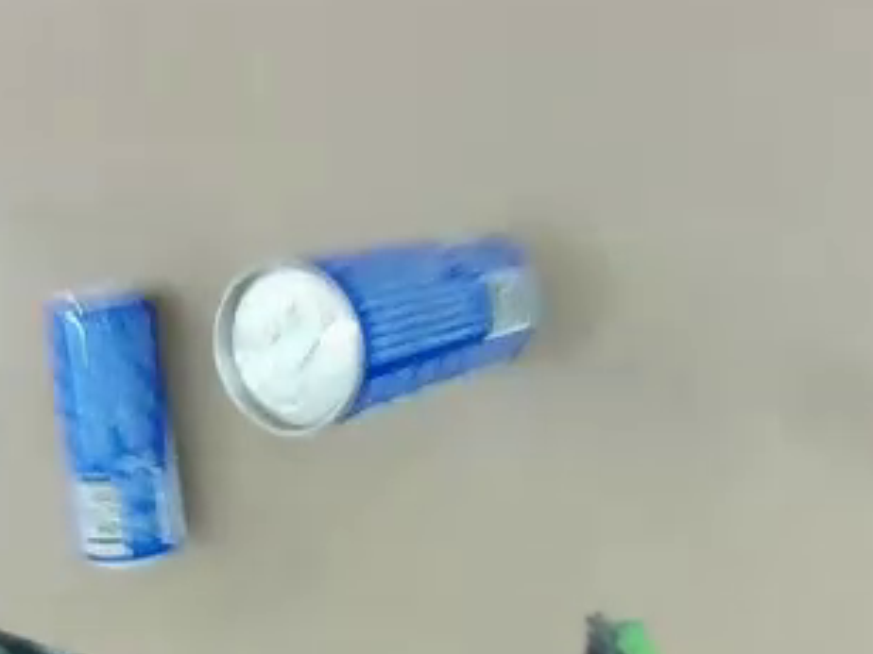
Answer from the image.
Question: Longest visible extent of one of the cans?
(A) 12.8 cm (B) 21.0 cm (C) 7.8 cm (D) 34.3 cm
Answer: (A)

Question: Could you tell me the width of one of the cans?
(A) 5.4 cm (B) 7.9 cm (C) 16.7 cm (D) 11.5 cm
Answer: (A)

